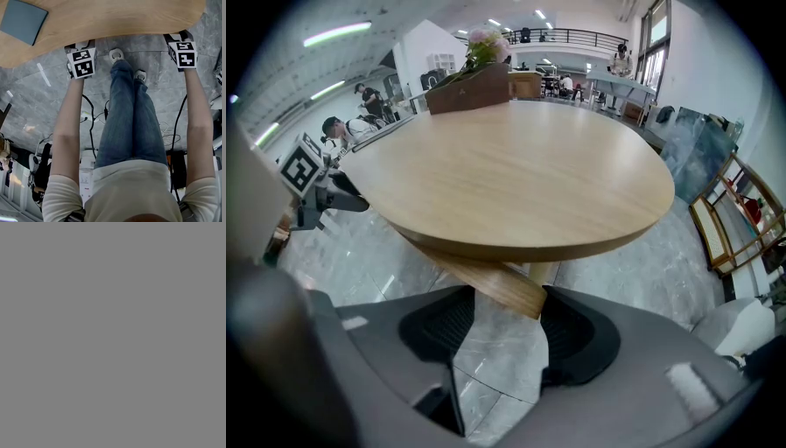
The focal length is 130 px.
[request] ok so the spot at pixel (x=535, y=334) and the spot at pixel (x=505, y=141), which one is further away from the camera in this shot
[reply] the spot at pixel (x=535, y=334)
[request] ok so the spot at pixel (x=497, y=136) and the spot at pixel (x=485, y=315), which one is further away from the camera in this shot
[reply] the spot at pixel (x=485, y=315)
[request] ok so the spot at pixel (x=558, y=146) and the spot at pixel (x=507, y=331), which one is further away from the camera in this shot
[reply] the spot at pixel (x=507, y=331)
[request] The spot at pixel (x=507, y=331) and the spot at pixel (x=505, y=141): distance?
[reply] approx. 47.5cm
